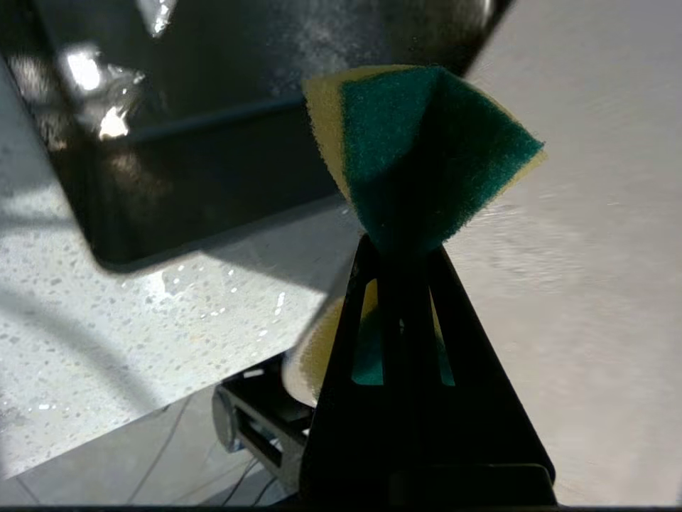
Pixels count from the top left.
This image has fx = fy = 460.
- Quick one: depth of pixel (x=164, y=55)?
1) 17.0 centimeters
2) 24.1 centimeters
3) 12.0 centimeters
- 2
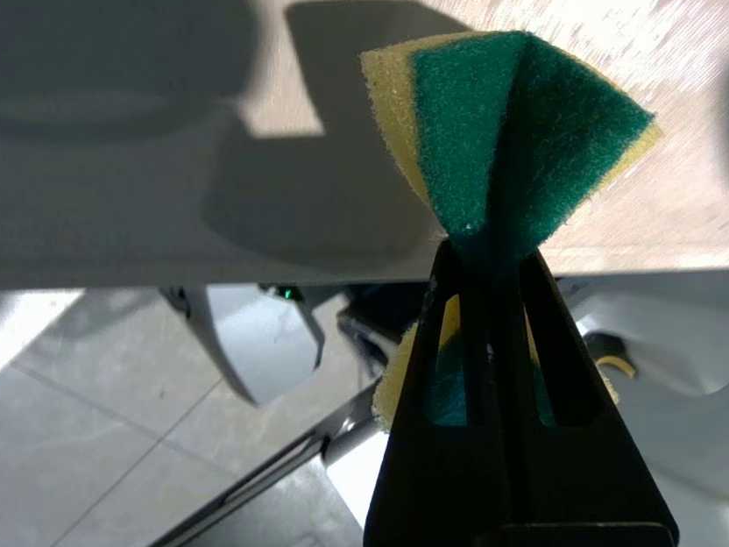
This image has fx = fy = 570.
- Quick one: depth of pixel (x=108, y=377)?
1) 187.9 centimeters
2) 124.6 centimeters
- 2
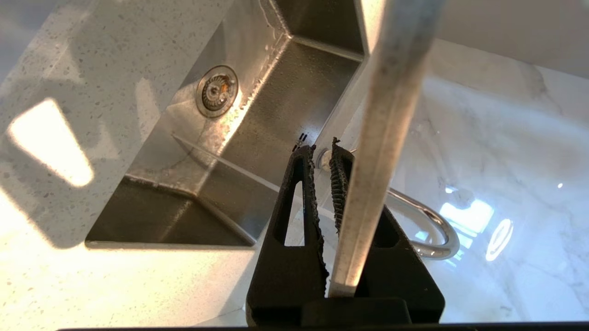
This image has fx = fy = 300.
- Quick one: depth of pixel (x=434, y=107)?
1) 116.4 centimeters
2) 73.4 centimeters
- 2
